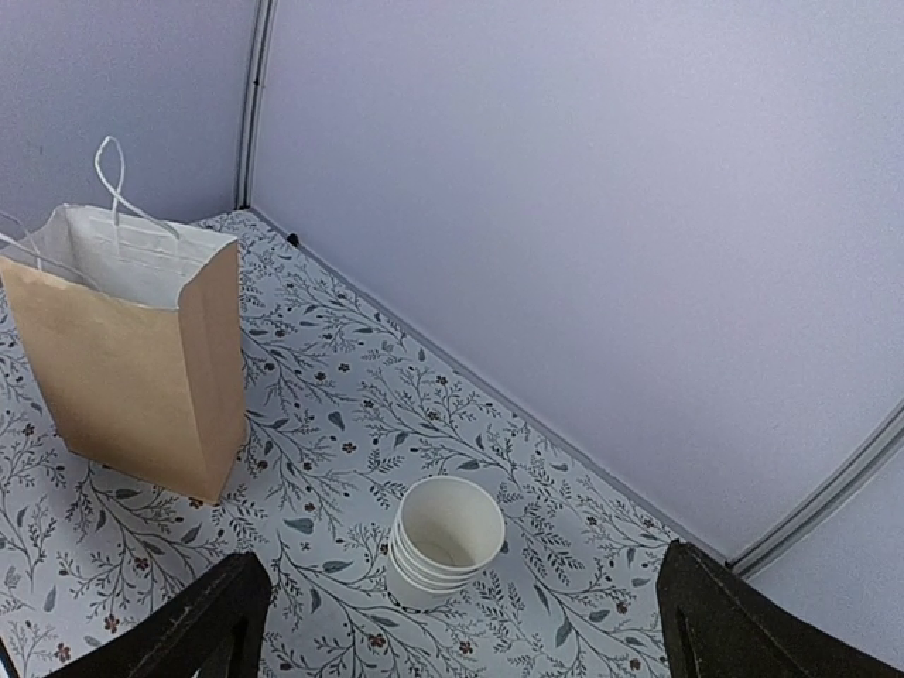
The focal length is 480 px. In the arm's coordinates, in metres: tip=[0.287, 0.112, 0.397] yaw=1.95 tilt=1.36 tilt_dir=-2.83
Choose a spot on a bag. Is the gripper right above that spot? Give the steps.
Bag: pixel (123, 304)
Where the gripper would land: below the picture
Gap right in the picture ~ -0.215 m
Gap up in the picture ~ 0.206 m
Picture right, in the arm's axes = (cos(yaw), sin(yaw)) = (cos(1.95), sin(1.95)) = (-0.370, 0.929)
Picture up, in the arm's axes = (-sin(yaw), cos(yaw)) = (-0.929, -0.370)
Move = gap right * picture right + gap up * picture up = -0.215 * (-0.370, 0.929) + 0.206 * (-0.929, -0.370) = (-0.112, -0.276) m
New position = tip + move = (0.287, 0.112) + (-0.112, -0.276) = (0.175, -0.164) m
Distance to move = sqrt((-0.112)**2 + (-0.276)**2) = 0.298 m
Lined up (within 0.02 m)? 0.298 >= 0.02, so no
